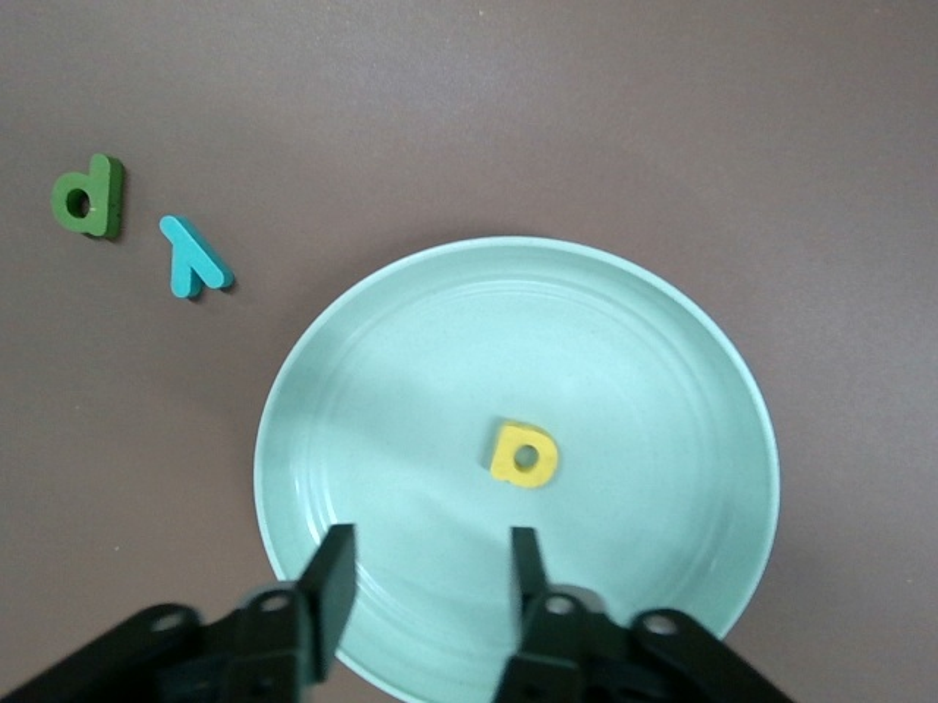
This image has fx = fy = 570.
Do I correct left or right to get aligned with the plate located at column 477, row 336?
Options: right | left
right
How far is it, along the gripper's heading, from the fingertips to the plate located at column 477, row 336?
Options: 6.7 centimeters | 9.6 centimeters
6.7 centimeters
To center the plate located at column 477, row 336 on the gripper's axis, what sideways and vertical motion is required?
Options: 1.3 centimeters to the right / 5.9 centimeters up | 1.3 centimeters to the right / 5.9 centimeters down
1.3 centimeters to the right / 5.9 centimeters up
